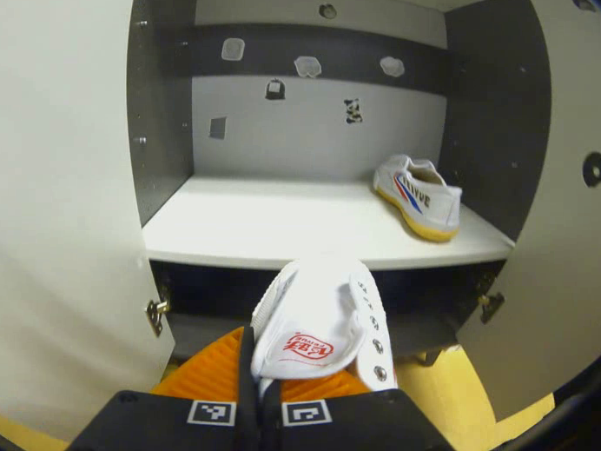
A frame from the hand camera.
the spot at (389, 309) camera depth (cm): 45.1
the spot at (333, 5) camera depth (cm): 34.2
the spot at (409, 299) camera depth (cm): 47.4
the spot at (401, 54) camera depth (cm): 40.1
